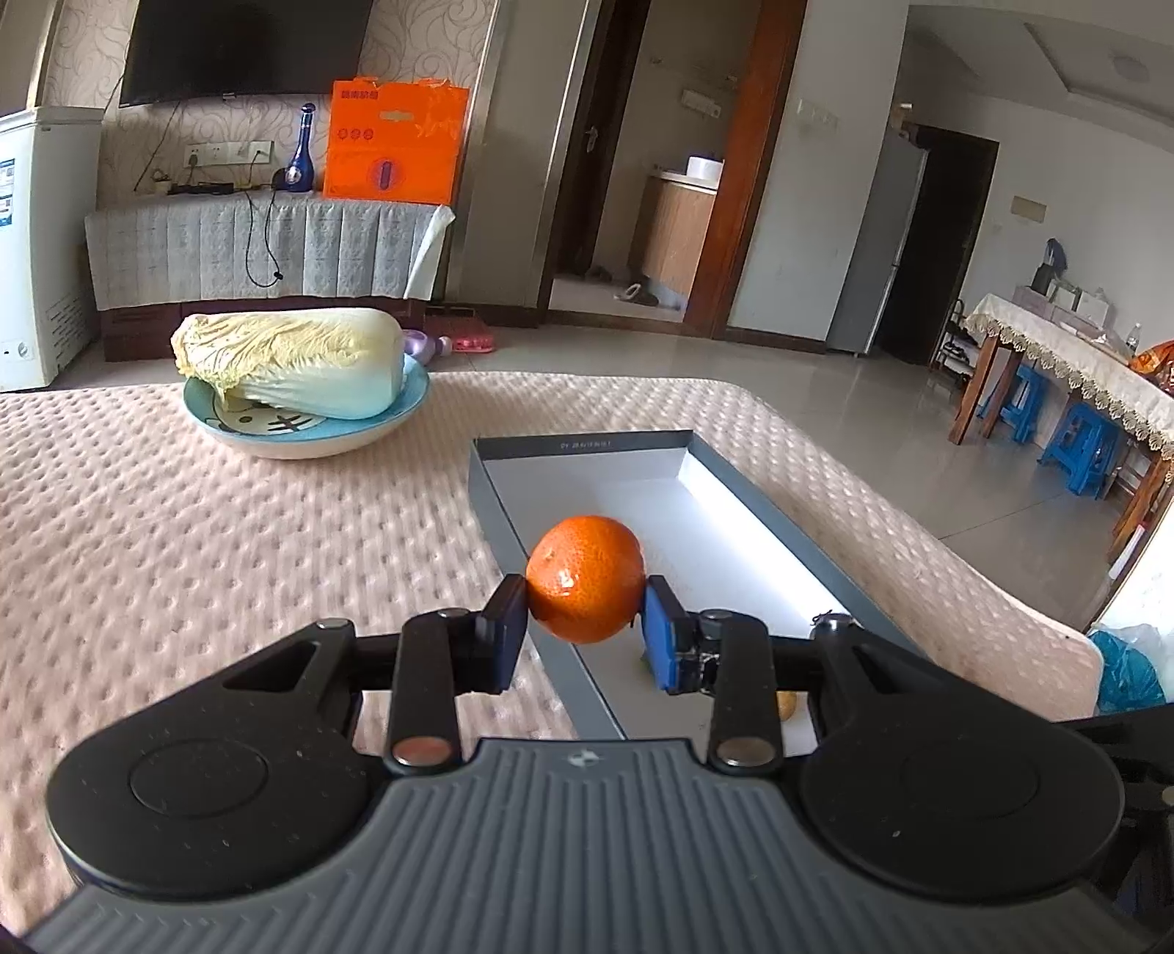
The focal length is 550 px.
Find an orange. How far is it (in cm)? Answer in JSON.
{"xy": [585, 571], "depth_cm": 13.9}
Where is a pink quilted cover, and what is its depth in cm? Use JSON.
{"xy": [156, 555], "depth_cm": 23.8}
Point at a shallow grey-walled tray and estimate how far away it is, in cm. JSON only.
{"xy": [706, 528], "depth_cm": 37.3}
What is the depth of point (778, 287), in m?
2.690
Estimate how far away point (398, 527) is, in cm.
31.5
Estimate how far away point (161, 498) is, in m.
0.276
